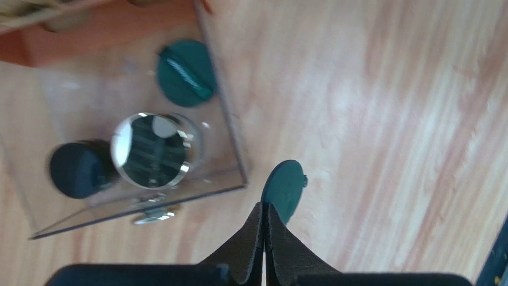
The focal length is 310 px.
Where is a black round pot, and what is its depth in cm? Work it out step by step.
Location: (78, 169)
Edges: (73, 142), (90, 195)
Span in the image = √((90 - 73)² + (195 - 142)²) = 56 px
Physical span ≈ 4.3 cm
Distance from the camera = focal length × physical span / span in the image = 310 × 4.3 / 56 = 23.8 cm
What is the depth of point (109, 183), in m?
0.25
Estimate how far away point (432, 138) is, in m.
0.26
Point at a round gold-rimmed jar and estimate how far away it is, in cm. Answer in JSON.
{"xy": [153, 150], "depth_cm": 21.4}
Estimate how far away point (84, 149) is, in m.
0.23
